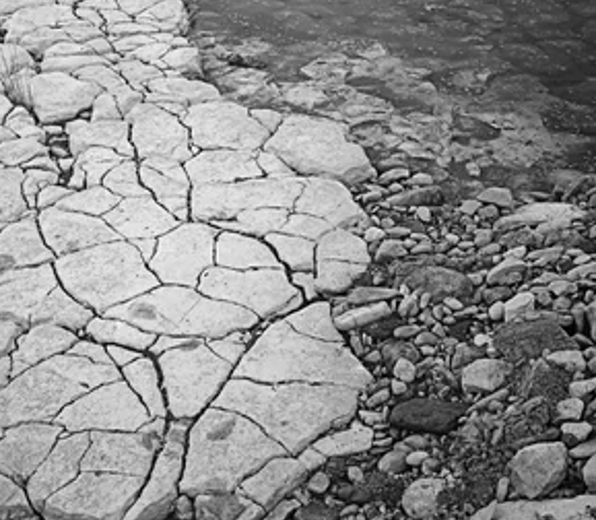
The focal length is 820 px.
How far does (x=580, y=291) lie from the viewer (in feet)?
9.86

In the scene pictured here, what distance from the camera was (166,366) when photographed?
280cm

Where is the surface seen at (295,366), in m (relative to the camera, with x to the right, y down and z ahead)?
(-0.01, 0.36, 2.84)

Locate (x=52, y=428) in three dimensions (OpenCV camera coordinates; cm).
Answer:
(-78, 53, 257)

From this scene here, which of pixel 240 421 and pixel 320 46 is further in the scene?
pixel 320 46

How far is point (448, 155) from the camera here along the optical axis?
4104 millimetres

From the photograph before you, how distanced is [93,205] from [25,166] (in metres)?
0.50

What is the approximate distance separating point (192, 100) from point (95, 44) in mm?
895

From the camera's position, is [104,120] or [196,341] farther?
[104,120]

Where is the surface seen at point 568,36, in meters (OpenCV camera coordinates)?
(1.66, -1.40, 5.28)

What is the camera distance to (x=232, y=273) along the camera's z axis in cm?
320

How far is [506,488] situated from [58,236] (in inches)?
77.0

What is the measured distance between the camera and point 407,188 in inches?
149

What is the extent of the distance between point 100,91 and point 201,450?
7.91ft

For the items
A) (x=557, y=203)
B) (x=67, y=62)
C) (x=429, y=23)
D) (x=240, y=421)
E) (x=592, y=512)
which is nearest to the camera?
(x=592, y=512)

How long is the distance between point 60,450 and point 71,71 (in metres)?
2.60

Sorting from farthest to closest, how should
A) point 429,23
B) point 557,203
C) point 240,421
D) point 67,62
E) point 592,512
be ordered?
point 429,23 > point 67,62 > point 557,203 > point 240,421 > point 592,512

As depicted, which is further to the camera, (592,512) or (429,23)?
(429,23)

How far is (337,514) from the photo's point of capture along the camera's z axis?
2412 millimetres

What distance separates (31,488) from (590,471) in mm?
1546

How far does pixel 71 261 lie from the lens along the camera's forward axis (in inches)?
126

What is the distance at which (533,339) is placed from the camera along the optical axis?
282cm

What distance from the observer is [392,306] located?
3088 millimetres
